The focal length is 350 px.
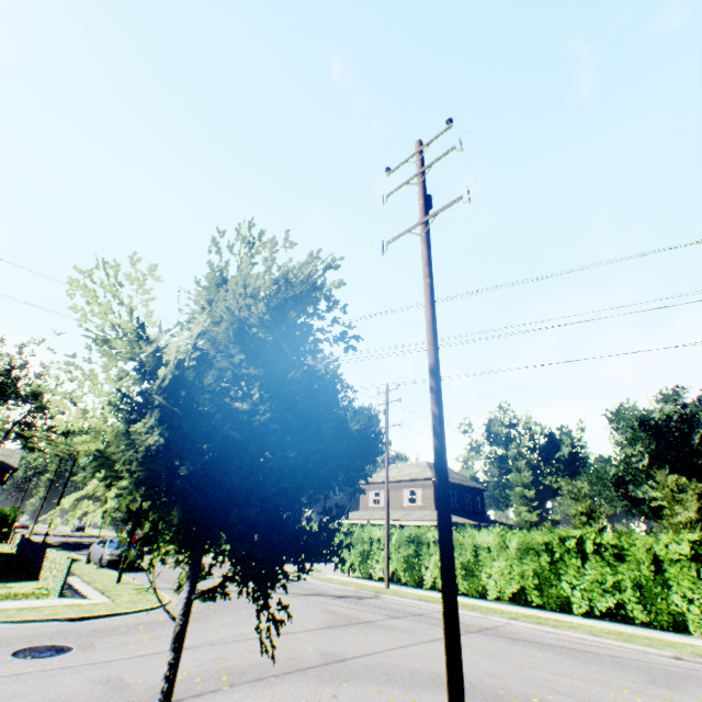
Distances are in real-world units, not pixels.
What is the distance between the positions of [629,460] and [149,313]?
68.1 m

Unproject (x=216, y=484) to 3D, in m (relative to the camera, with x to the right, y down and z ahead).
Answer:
(-1.36, 1.35, 3.55)

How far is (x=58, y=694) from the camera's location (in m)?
6.03

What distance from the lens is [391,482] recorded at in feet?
126

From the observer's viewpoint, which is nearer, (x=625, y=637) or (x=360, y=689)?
(x=360, y=689)

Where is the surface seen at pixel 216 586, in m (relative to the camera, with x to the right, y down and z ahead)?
(-1.61, 2.82, 4.21)

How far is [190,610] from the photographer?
416 centimetres

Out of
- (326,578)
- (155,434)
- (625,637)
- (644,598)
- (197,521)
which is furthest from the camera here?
(326,578)

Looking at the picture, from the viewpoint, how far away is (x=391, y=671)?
7738 mm

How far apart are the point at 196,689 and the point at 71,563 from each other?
412 inches

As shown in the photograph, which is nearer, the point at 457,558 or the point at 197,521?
the point at 197,521

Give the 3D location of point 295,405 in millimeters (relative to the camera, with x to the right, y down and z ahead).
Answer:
(-655, 642, 4148)

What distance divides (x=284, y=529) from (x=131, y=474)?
2094 millimetres

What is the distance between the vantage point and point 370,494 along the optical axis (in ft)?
132

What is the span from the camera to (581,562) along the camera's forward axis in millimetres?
15008

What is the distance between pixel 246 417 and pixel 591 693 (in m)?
9.11

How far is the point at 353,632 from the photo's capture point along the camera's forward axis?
420 inches

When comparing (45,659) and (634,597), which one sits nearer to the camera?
(45,659)

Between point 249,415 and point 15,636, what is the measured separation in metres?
10.1

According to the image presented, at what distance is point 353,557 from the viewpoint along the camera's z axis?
23.4 meters

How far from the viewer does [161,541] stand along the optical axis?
3.99m

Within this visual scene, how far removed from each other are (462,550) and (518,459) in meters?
64.8

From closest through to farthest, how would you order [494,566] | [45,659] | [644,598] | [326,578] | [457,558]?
[45,659]
[644,598]
[494,566]
[457,558]
[326,578]
